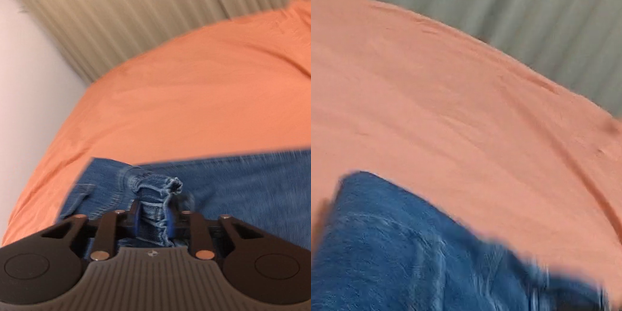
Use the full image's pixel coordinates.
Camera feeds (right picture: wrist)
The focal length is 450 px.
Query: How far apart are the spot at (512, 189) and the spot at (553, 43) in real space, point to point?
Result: 134.7 cm
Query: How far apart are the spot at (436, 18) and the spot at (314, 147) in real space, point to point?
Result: 122.4 cm
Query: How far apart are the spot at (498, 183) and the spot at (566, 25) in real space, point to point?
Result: 137.0 cm
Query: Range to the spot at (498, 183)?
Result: 50.2 cm
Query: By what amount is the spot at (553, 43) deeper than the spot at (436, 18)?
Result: 22.7 cm
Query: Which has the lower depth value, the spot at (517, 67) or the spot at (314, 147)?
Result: The spot at (314, 147)
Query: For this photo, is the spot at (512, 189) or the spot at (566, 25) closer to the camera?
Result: The spot at (512, 189)
